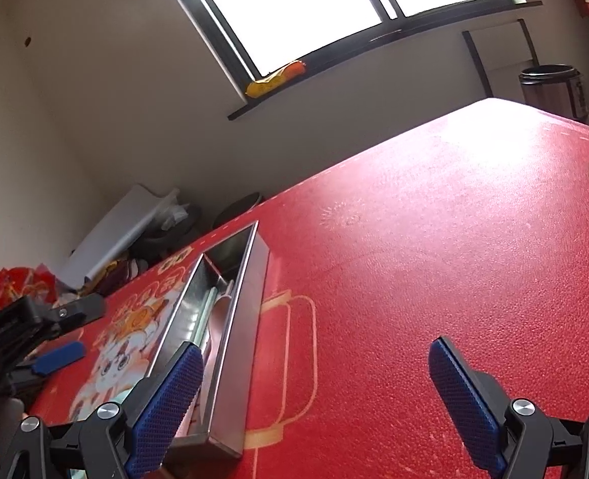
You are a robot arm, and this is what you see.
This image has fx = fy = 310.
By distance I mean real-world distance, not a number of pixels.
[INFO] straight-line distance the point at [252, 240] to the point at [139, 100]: 120.7 centimetres
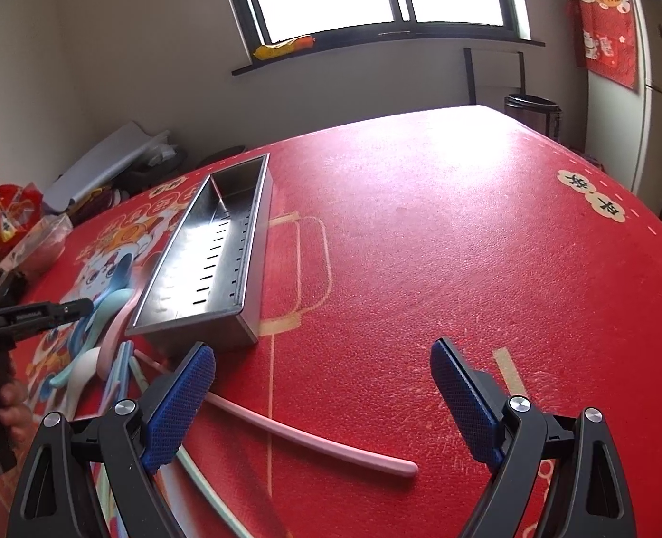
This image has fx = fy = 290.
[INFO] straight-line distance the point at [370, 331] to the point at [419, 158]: 26.7 centimetres
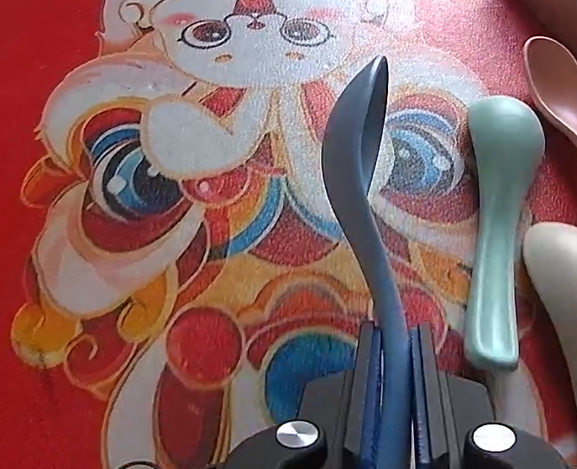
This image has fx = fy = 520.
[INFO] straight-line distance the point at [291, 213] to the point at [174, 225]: 4.3 centimetres
